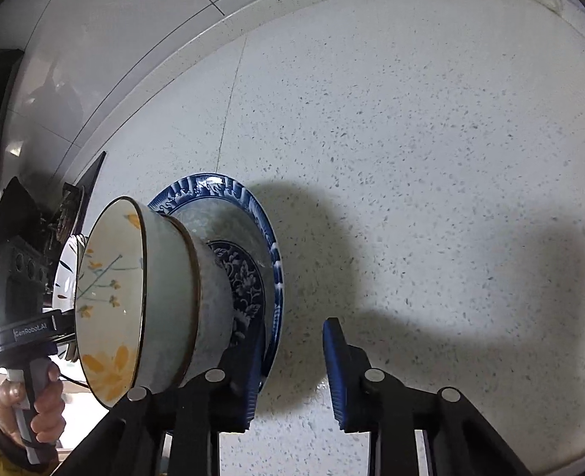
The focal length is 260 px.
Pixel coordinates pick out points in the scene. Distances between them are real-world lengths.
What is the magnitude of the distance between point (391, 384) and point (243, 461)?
0.544ft

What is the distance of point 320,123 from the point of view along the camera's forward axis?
21.5 cm

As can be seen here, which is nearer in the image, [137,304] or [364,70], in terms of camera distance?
[137,304]

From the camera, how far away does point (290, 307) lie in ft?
0.568

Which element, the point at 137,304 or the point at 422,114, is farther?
the point at 422,114

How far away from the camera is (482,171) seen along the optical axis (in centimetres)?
13.6

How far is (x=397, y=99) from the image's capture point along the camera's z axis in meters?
0.185

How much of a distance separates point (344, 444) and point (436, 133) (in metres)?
0.223

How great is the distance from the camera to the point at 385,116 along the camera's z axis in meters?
0.186

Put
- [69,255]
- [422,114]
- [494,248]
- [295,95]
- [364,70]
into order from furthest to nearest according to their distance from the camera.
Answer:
[69,255] > [295,95] > [364,70] > [422,114] > [494,248]

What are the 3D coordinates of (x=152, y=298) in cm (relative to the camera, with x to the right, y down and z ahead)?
(-5.6, 2.3, 9.1)

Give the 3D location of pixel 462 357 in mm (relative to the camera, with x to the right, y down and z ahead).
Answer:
(96, 64, 111)

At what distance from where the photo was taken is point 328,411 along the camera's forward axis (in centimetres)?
13.6

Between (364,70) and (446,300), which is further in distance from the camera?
(364,70)

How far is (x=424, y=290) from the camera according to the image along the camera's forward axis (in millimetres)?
135

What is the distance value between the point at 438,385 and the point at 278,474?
0.431 feet

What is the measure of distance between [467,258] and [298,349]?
4.81 inches

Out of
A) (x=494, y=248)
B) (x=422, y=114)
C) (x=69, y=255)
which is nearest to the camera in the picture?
(x=494, y=248)

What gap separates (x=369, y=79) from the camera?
0.678 ft

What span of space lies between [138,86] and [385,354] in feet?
2.247

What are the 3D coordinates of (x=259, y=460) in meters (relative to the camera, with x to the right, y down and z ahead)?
(-0.025, 0.167, 0.141)

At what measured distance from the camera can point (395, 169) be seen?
0.551ft

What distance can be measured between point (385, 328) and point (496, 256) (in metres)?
0.083
